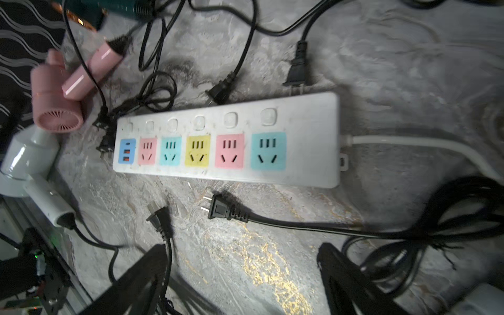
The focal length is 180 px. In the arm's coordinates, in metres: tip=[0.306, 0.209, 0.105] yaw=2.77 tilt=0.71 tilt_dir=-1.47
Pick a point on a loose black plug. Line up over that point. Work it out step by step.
Loose black plug: at (218, 210)
Going straight down, the gripper lands at: (279, 220)
Error right in the picture ≈ -0.067 m
Error up in the picture ≈ 0.007 m
Picture right, in the arm's axes = (cos(yaw), sin(yaw)) = (cos(2.77), sin(2.77)) = (-0.932, 0.363)
Picture up, in the arm's axes = (-sin(yaw), cos(yaw)) = (-0.363, -0.932)
Move = error right × picture right + error up × picture up = -0.067 × (-0.932, 0.363) + 0.007 × (-0.363, -0.932) = (0.060, -0.031) m
Goal = tip + move = (0.306, 0.209) + (0.060, -0.031) = (0.366, 0.178) m
Distance to move = √(0.060² + (-0.031)²) = 0.068 m
Lined up before moving (within 0.02 m)? 0.068 ≥ 0.02, so no
